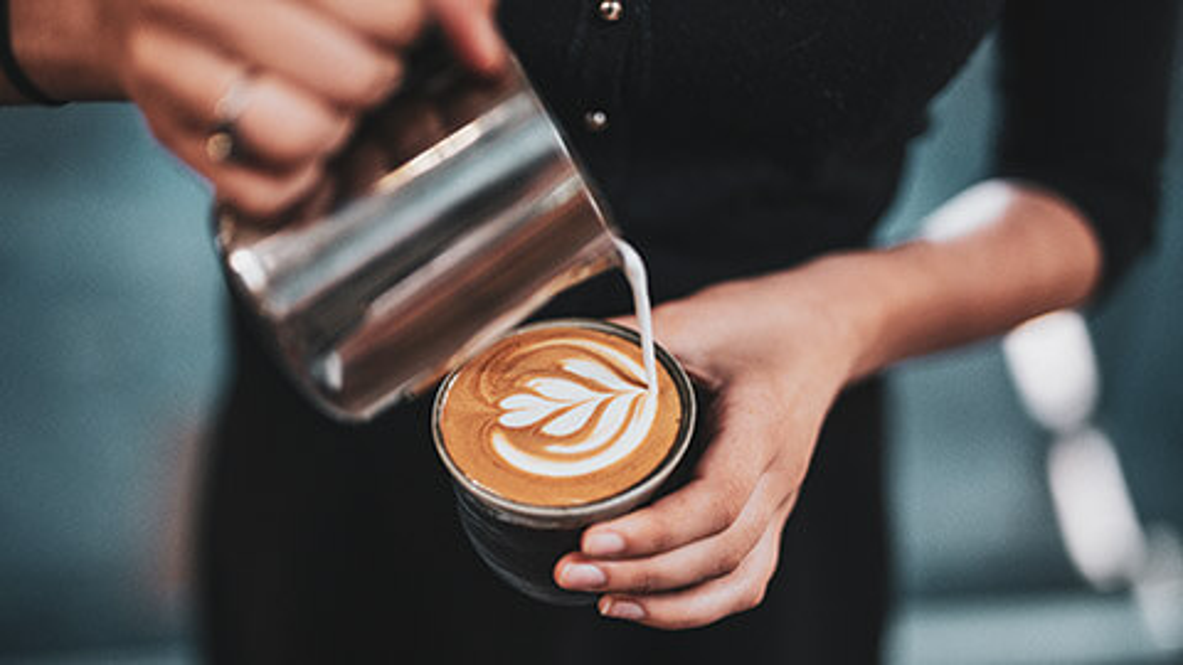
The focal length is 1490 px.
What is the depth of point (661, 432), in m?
0.523
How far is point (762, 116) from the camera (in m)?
0.546
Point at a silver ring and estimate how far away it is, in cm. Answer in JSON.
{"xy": [227, 121], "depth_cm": 39.3}
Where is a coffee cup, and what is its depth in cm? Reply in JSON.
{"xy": [558, 442], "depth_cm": 52.8}
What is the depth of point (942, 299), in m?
0.626
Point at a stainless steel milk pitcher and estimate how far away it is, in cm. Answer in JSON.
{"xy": [420, 240], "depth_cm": 44.0}
